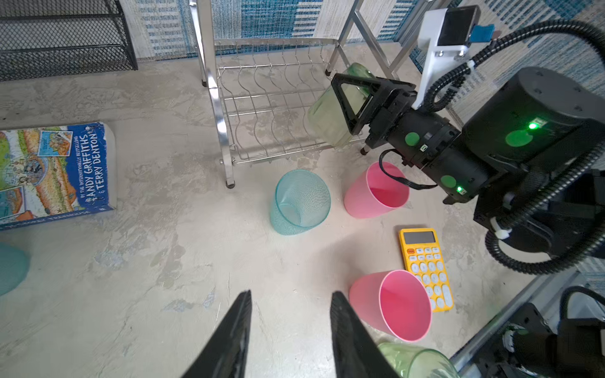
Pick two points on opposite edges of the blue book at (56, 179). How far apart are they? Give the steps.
Real size ≈ 13.4 cm
Edges: (52, 127), (60, 219)
Apparent size = sqrt((60 - 52)^2 + (219 - 127)^2) = 92 px
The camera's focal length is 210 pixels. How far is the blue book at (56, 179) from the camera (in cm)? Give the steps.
Depth = focal length * real size / apparent size = 210 * 13.4 / 92 = 30.6 cm
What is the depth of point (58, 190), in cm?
30.0
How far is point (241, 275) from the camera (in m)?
0.338
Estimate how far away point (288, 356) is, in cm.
31.2
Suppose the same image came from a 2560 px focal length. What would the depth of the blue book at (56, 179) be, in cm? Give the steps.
Depth = focal length * real size / apparent size = 2560 * 13.4 / 92 = 372.9 cm
